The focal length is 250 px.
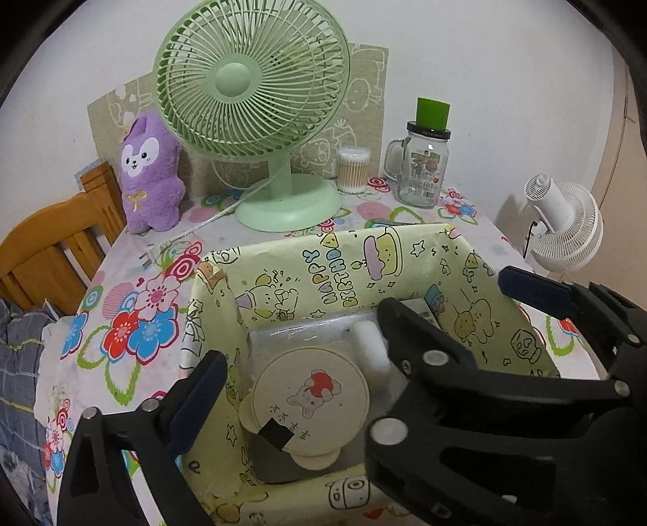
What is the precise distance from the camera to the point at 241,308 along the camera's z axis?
0.188 metres

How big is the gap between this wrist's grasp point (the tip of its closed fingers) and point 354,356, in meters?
0.046

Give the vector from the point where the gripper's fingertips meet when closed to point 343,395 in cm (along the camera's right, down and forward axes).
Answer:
(1.1, 3.4, 1.0)

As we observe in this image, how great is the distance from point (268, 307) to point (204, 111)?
207 mm

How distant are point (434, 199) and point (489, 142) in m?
0.318

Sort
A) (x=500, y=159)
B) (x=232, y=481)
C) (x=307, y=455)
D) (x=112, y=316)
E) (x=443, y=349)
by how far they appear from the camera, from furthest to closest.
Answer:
(x=500, y=159)
(x=112, y=316)
(x=307, y=455)
(x=232, y=481)
(x=443, y=349)

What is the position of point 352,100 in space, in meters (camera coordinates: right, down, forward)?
(0.049, -0.337, 0.369)

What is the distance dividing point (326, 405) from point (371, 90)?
49.3cm

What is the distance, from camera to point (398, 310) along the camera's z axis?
90 mm

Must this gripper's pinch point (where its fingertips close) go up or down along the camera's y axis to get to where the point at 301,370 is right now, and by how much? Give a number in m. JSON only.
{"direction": "down", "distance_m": 0.021}

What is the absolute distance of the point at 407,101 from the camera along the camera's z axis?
378 mm

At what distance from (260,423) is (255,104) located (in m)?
0.262

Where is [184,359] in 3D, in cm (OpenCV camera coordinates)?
(-6.8, 3.7, 10.2)

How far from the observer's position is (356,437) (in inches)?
5.93

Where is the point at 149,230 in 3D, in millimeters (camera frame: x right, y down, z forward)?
(-323, -96, 366)

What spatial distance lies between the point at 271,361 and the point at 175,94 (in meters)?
0.279

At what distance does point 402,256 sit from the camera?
0.189 meters

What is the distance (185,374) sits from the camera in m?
0.097

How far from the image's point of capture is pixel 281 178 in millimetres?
348

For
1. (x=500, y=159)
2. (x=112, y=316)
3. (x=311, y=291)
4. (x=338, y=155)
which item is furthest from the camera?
(x=500, y=159)

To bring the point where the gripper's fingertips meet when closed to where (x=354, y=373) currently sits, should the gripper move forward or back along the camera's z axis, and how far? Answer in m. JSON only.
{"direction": "forward", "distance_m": 0.020}

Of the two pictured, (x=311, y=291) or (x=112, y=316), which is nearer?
(x=311, y=291)

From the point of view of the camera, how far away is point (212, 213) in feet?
1.272

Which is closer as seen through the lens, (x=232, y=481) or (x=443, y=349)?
(x=443, y=349)

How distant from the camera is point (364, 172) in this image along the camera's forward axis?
1.320 ft

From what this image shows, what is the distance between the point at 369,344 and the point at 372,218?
9.77 inches

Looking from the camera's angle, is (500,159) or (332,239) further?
(500,159)
